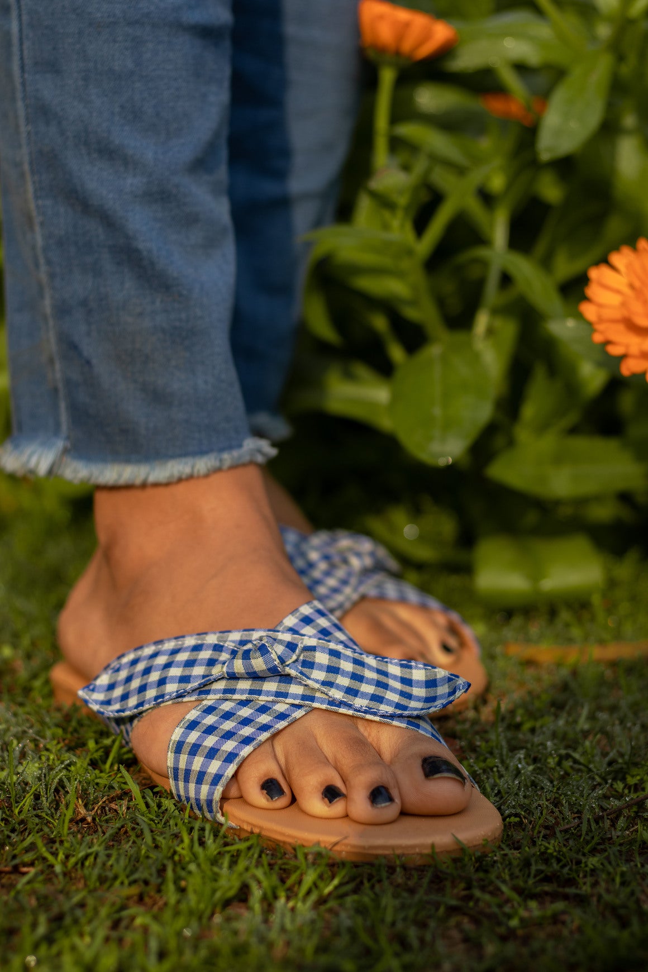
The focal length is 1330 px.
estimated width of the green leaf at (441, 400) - 0.054 metres.
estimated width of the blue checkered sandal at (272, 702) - 0.097 metres.
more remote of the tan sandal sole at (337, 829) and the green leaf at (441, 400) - The green leaf.
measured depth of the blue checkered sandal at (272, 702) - 0.545 metres.
